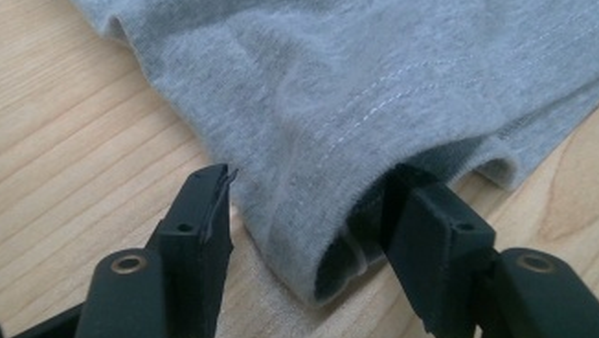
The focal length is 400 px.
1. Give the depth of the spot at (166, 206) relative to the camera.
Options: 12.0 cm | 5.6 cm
12.0 cm
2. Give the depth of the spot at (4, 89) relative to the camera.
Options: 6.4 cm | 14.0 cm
14.0 cm
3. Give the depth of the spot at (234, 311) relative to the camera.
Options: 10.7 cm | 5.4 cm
10.7 cm
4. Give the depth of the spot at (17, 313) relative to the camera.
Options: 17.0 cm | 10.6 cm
10.6 cm
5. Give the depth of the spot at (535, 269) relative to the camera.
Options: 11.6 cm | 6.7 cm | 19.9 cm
6.7 cm
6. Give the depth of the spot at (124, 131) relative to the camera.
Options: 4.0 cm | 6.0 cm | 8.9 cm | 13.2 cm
13.2 cm
